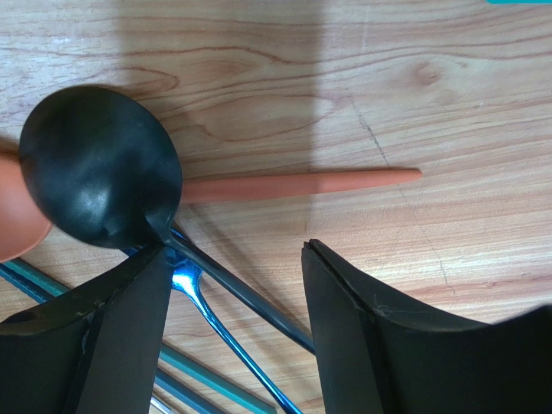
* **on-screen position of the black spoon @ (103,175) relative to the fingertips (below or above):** above
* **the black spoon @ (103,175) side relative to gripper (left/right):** left
